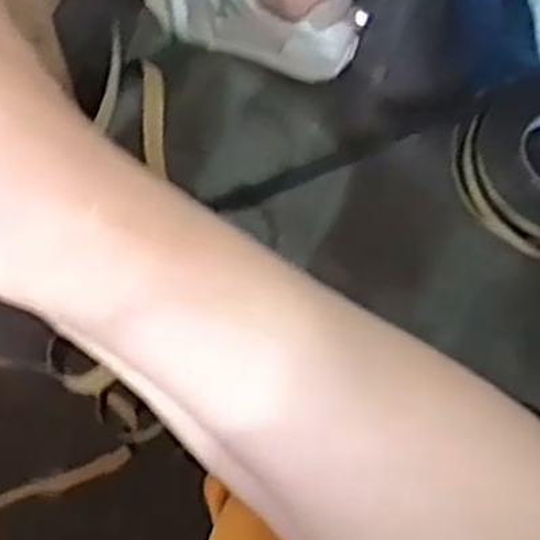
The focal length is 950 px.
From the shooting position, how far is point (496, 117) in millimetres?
823

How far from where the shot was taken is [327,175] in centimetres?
83.3

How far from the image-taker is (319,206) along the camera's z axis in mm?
821

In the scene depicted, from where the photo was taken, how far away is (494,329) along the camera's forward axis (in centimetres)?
78.8

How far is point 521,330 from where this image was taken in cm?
79.3

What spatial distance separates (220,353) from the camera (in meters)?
0.198

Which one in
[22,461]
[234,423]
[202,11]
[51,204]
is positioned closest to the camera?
[51,204]

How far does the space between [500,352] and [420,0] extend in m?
0.344

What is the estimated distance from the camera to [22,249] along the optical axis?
18.5 cm

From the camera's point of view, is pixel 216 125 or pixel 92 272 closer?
pixel 92 272

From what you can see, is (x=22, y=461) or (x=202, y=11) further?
(x=202, y=11)

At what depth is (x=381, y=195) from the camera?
2.716 feet

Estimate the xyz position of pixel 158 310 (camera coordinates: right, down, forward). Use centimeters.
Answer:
(-2.2, 0.8, 19.0)

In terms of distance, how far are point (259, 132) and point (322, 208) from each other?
0.284 ft

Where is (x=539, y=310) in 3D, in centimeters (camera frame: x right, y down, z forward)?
(22.4, 3.3, 79.8)

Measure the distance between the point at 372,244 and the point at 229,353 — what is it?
24.82 inches

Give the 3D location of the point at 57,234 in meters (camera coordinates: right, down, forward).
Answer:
(-0.041, -0.007, 0.185)

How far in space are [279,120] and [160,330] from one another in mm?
666

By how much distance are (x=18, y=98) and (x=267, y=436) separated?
0.286ft

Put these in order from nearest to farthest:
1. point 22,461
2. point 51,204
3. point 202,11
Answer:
point 51,204
point 22,461
point 202,11

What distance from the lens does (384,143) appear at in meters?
0.841

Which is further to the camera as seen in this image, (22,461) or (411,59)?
(411,59)

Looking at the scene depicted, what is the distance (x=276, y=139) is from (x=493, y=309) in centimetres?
23.5
